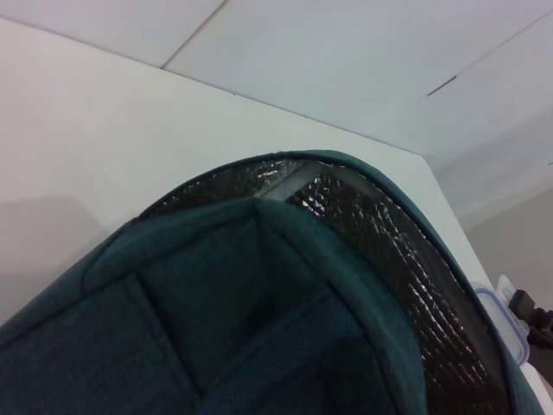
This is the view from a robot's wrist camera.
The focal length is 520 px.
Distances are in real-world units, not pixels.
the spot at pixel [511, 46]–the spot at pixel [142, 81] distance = 47 cm
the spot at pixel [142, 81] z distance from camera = 45 cm
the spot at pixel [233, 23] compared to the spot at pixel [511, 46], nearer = the spot at pixel [233, 23]
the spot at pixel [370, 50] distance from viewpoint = 56 cm
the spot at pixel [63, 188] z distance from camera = 34 cm
